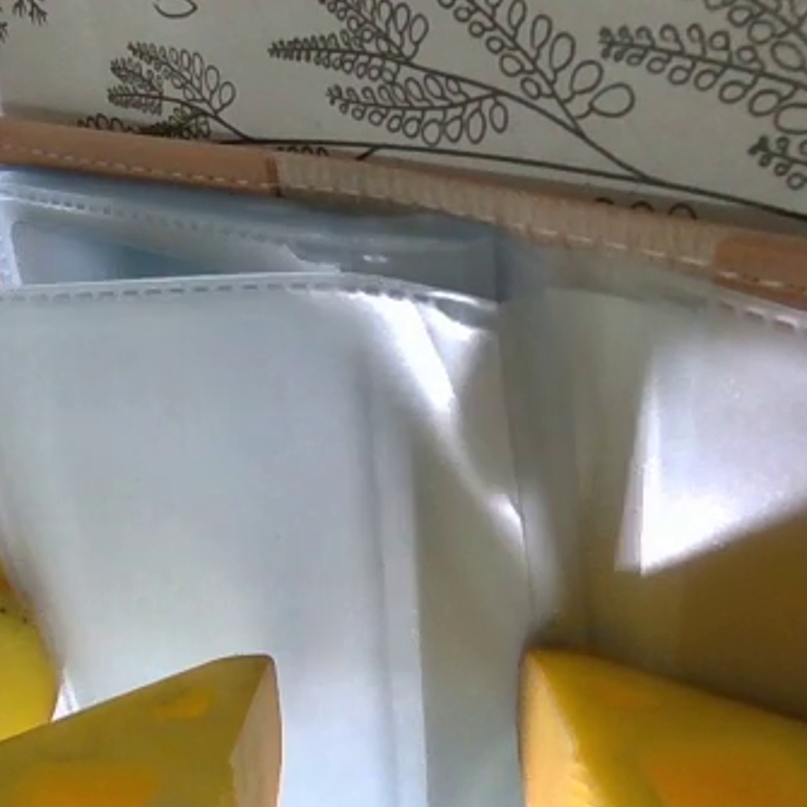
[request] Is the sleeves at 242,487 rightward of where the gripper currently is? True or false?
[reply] False
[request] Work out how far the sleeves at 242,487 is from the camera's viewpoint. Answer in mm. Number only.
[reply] 95
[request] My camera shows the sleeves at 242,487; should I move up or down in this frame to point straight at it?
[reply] up
